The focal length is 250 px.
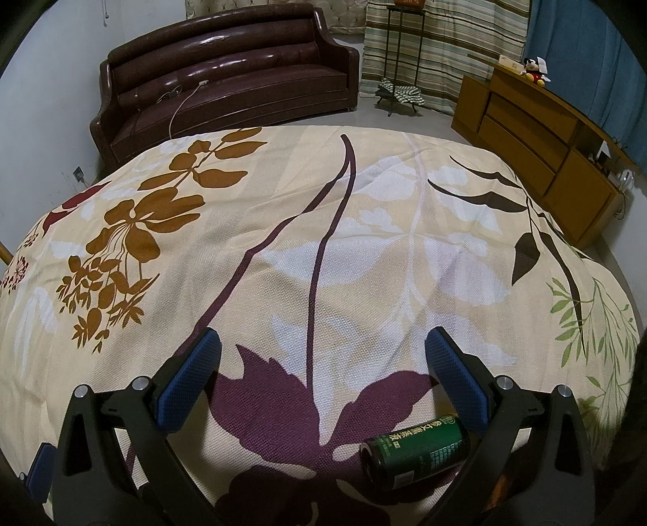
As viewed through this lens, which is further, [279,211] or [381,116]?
[381,116]

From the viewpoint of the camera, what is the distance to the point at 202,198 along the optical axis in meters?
0.19

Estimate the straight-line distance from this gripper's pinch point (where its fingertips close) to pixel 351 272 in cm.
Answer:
3.3

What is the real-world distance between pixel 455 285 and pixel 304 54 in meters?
2.19

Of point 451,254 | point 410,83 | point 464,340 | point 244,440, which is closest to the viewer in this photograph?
point 244,440

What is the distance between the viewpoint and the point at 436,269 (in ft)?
0.43

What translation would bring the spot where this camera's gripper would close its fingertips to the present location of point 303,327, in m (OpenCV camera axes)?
(-0.010, -0.006, -0.016)

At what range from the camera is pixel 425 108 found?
184.6 centimetres

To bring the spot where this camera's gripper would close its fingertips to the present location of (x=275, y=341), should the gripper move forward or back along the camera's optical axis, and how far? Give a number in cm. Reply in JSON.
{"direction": "back", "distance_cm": 2.0}

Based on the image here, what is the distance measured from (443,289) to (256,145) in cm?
23.6

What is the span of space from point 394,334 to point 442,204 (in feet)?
0.42

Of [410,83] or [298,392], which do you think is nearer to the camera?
[298,392]

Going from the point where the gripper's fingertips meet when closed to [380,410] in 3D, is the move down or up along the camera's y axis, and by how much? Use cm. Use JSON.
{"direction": "down", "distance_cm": 2.6}

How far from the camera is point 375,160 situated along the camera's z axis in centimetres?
22.4

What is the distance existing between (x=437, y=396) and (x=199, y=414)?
106 millimetres

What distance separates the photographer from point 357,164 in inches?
8.55

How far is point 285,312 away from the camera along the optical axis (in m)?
0.12

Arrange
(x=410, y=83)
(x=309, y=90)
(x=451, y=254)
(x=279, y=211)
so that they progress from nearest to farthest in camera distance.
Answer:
(x=451, y=254) < (x=279, y=211) < (x=309, y=90) < (x=410, y=83)

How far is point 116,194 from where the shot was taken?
0.20 meters

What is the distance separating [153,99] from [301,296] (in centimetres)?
200.3

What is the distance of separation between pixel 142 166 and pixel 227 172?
0.15 metres

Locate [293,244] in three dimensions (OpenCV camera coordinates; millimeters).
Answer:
(-17, -10, 138)

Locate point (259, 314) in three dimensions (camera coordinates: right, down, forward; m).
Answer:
(-0.031, 0.025, 0.116)

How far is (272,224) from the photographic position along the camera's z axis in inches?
5.99

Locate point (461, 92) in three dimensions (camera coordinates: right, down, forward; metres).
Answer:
(1.031, -1.267, 1.332)

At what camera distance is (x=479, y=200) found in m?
0.19
